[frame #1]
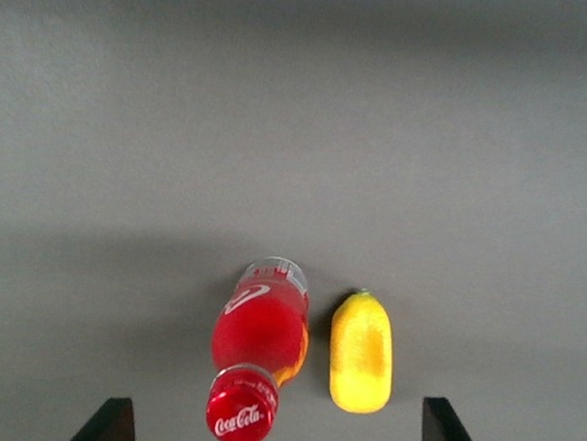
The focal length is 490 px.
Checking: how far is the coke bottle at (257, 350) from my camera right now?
Roughly 23.5 centimeters.
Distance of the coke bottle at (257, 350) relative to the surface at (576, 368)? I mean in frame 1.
Close to 27.4 centimeters.
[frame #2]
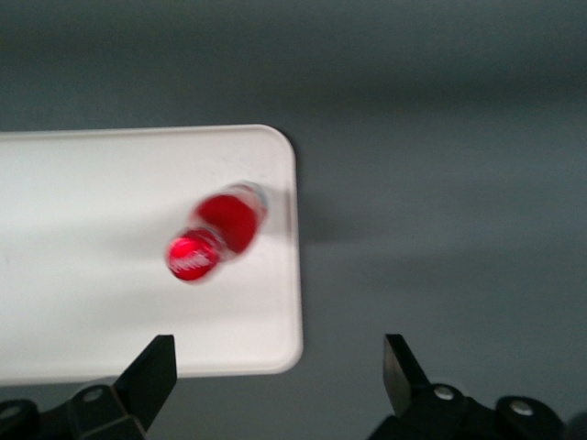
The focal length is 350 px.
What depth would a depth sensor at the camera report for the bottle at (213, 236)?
The camera is 22.3 centimeters from the bottle at (213, 236).
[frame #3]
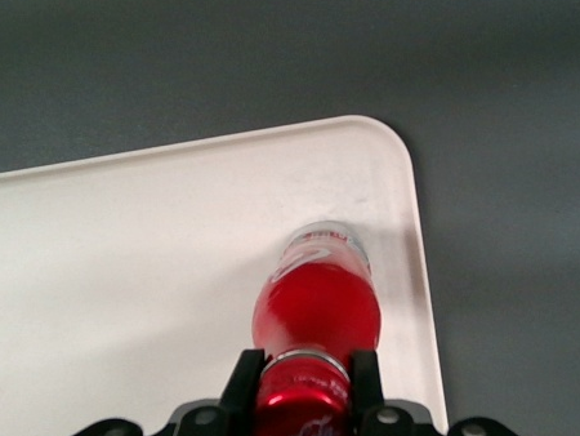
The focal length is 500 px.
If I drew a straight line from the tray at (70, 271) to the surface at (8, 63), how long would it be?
I get 13.2 centimeters.
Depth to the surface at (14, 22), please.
The surface at (14, 22) sits about 30.9 centimeters away.
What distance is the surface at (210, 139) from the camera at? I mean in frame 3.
It's about 30.1 centimeters away.
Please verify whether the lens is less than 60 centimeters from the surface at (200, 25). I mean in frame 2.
Yes
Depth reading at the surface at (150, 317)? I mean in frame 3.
Looks like 31.9 centimeters.
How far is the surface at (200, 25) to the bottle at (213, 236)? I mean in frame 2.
The distance is about 22.8 centimeters.
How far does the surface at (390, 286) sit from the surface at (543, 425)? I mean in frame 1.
They're about 16.8 centimeters apart.
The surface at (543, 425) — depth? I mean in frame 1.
Maybe 37.2 centimeters.
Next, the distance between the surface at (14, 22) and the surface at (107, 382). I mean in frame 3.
Just about 22.9 centimeters.
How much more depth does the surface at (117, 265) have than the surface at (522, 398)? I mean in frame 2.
by 28.0 centimeters
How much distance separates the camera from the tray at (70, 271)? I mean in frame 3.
Its depth is about 32.3 centimeters.
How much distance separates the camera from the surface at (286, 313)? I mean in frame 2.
I'd estimate 38.2 centimeters.
